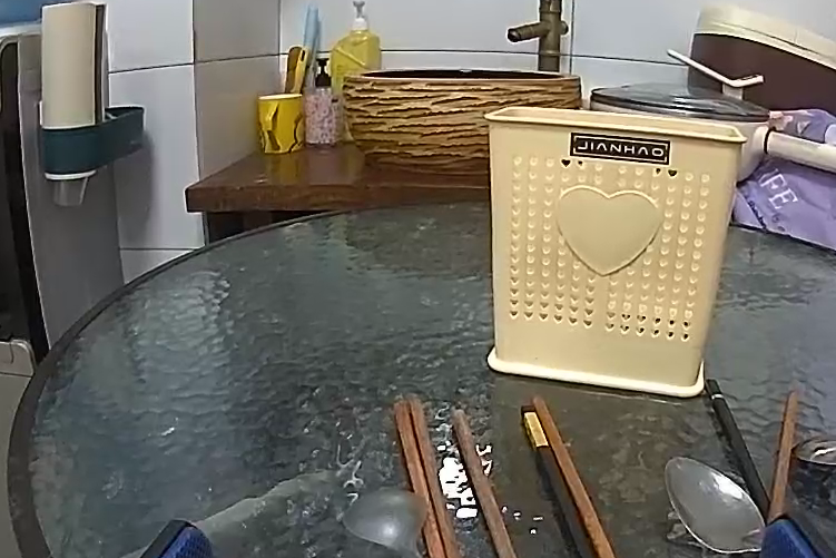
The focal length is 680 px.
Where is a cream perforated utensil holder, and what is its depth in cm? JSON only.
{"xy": [610, 212], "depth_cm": 36.1}
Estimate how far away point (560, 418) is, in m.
0.373
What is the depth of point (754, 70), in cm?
104.5
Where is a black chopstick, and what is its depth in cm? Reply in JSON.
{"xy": [530, 422], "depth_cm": 35.4}
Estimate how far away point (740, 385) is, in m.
0.411
